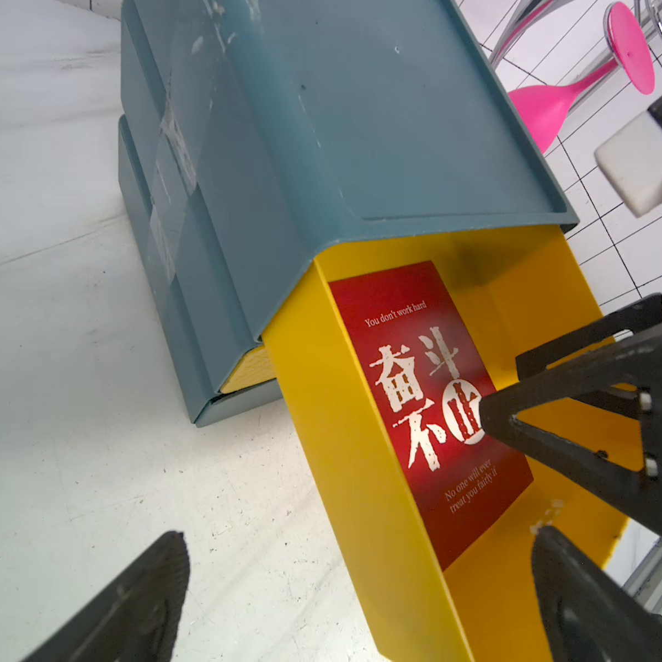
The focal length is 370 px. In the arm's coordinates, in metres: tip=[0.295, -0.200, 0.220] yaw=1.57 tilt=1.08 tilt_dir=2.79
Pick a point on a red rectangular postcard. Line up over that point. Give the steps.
Red rectangular postcard: at (467, 474)
Spot straight below the gripper: (187, 548)
Offset right in the image: about 0.104 m
Offset up in the image: about 0.031 m
Image right, in the arm's axes = (cos(yaw), sin(yaw)) = (cos(1.57), sin(1.57)) = (0.001, 1.000)
Image up, in the arm's axes = (-sin(yaw), cos(yaw)) = (-1.000, 0.001)
Move = offset right * image right + offset up * image up = 0.104 * (0.001, 1.000) + 0.031 * (-1.000, 0.001) = (-0.031, 0.104) m
Target = tip + move = (0.295, -0.200) + (-0.031, 0.104) = (0.264, -0.096) m
Distance to move = sqrt((-0.031)^2 + 0.104^2) = 0.109 m
Already lined up (within 0.02 m)? 0.109 >= 0.02, so no
